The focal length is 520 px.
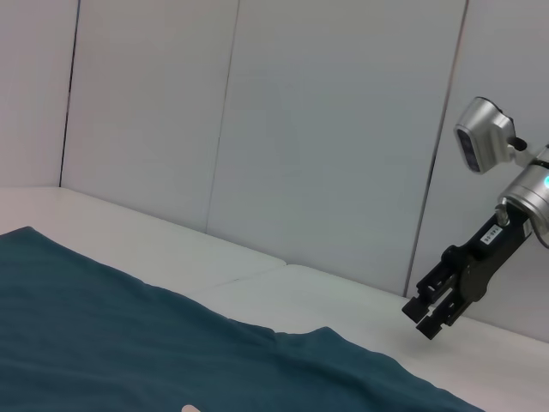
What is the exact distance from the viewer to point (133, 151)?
3.470 feet

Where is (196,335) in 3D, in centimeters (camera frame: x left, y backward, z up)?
(7.3, -52.0, -12.5)

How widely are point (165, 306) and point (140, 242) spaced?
11.00 inches

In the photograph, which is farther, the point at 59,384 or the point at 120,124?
the point at 120,124

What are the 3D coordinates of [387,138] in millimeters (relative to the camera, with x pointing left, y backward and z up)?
(-181, -803, 109)

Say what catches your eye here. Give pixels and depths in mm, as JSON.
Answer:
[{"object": "shirt", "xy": [129, 344], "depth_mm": 479}]

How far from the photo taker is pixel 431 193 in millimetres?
776

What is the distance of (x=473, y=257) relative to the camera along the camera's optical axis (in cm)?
54.7

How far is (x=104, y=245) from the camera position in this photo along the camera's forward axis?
0.786 m

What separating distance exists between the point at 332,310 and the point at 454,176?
0.883 feet

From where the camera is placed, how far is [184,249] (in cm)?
84.1

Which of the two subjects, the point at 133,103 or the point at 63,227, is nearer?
the point at 63,227

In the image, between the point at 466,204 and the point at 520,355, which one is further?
the point at 466,204

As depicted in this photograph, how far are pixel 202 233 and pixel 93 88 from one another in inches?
15.67

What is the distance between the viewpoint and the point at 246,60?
919 mm

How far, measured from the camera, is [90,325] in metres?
0.504

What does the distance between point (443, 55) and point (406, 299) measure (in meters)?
0.361

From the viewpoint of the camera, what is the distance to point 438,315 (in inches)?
22.22
